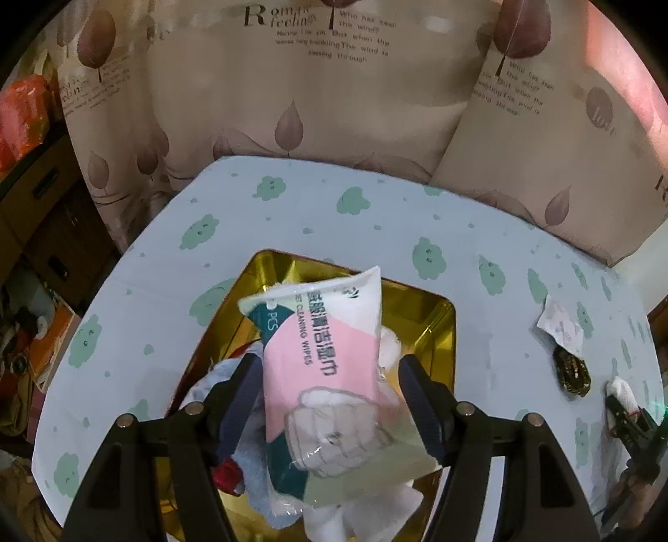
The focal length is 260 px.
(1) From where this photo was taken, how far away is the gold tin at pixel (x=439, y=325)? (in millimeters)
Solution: Roughly 209 millimeters.
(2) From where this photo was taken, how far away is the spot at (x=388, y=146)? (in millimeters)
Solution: Roughly 349 millimeters.
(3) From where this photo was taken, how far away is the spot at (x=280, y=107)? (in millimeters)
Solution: Roughly 325 millimeters.
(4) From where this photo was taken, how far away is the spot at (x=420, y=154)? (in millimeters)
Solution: Roughly 348 millimeters.
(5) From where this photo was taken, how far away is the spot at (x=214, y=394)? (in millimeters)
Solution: Roughly 80 millimeters.
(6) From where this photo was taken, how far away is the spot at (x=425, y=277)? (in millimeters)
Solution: Roughly 272 millimeters.
